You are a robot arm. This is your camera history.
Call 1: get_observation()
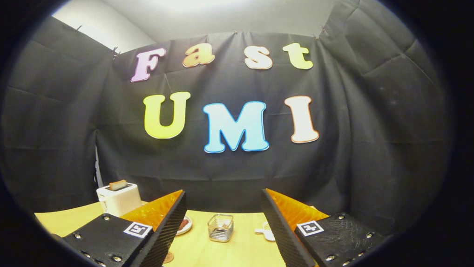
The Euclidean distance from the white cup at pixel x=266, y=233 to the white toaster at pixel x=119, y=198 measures 62 cm.
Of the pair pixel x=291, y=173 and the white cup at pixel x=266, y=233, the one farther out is pixel x=291, y=173.
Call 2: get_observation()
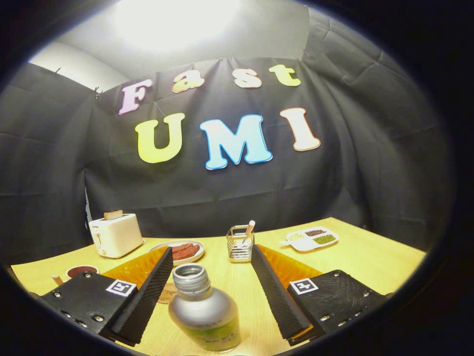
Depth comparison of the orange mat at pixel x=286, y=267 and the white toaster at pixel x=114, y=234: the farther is the white toaster.
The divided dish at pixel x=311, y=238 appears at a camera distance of 45 cm.
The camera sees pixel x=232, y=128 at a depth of 81 cm.
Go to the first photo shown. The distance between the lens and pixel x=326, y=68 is 79 cm.
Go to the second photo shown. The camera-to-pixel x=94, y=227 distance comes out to 39 cm.
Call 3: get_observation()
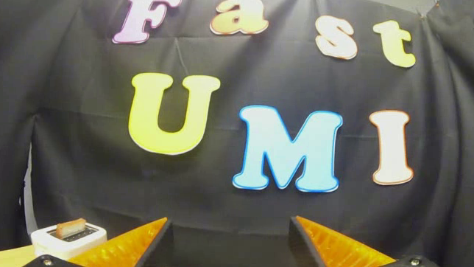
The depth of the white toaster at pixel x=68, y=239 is 43 cm.
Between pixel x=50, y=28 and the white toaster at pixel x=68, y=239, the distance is 118 cm.
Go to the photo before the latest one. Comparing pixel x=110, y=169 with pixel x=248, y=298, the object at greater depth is pixel x=110, y=169.
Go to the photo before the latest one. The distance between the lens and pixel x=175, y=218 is 77 cm.
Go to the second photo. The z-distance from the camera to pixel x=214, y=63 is 91 cm.
